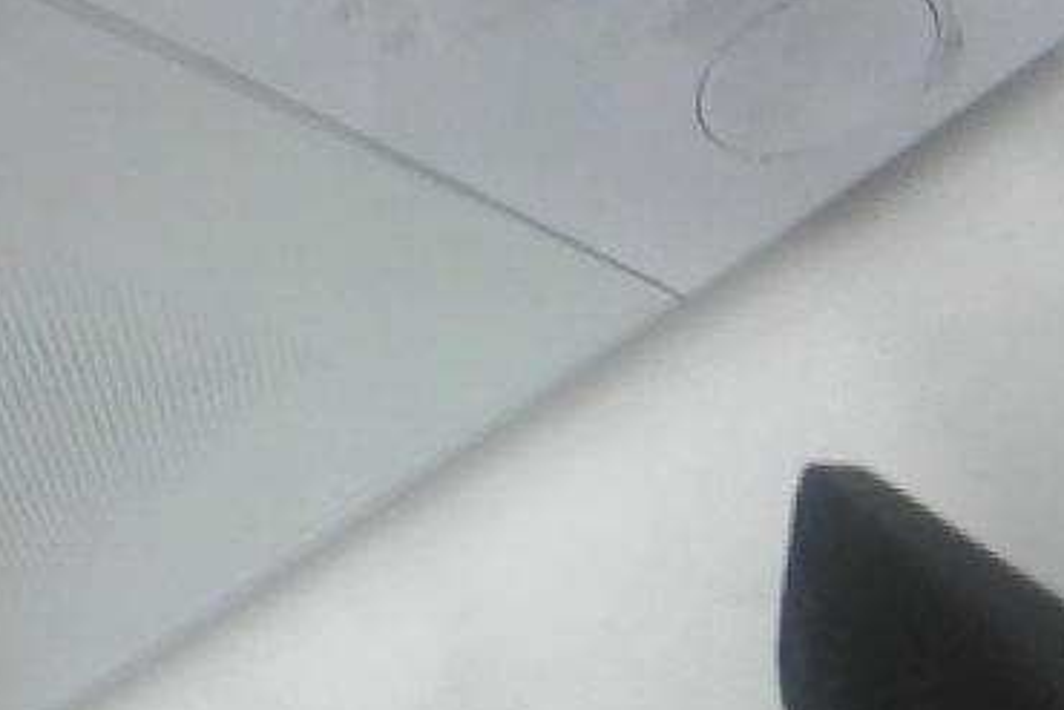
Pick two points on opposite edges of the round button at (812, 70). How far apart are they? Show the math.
Real span ~ 3.4 cm
Edges: (700, 115), (941, 19)
Span in the image = sqrt((941 - 700)**2 + (115 - 19)**2) = 259 px
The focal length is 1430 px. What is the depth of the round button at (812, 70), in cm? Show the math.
Distance = focal length * real span / span in the image = 1430 * 3.4 / 259 = 18.8 cm
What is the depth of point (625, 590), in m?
0.25
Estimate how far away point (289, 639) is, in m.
0.31
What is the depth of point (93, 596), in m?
0.27
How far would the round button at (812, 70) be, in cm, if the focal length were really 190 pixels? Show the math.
Distance = focal length * real span / span in the image = 190 * 3.4 / 259 = 2.5 cm
